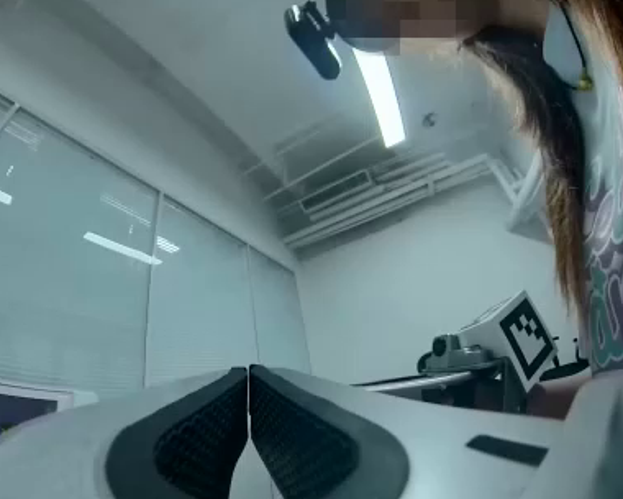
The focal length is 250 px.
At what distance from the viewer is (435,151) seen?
2.975 metres

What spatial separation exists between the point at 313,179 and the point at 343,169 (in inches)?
15.79

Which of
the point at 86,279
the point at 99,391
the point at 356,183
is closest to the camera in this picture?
the point at 99,391

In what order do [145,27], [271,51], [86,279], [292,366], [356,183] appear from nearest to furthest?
[86,279] → [145,27] → [271,51] → [292,366] → [356,183]

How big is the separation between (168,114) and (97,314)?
74.98 inches

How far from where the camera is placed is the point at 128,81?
1451 millimetres

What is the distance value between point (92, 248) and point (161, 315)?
0.547 m

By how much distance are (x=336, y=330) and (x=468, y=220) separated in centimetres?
211.8

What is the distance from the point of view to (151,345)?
1087 millimetres

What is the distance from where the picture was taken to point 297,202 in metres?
3.415

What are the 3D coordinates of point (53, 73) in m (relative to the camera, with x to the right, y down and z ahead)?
(-1.513, -1.153, 0.793)

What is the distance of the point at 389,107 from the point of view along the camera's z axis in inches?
75.21

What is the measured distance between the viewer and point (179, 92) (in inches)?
73.33

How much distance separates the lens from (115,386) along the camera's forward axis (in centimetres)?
82.2

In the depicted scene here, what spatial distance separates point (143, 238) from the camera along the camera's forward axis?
126.6 cm

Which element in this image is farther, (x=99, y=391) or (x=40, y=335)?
(x=99, y=391)

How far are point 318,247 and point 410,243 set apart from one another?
120.8 centimetres

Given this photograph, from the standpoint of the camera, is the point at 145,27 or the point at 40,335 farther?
the point at 145,27

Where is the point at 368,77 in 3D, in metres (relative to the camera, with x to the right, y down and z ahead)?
(0.468, -1.225, 1.640)

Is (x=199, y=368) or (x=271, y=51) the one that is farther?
(x=271, y=51)

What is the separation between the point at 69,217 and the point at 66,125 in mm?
606

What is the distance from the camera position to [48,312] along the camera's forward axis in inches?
25.17

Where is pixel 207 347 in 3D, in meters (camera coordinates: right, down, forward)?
(-0.664, 0.664, 1.483)
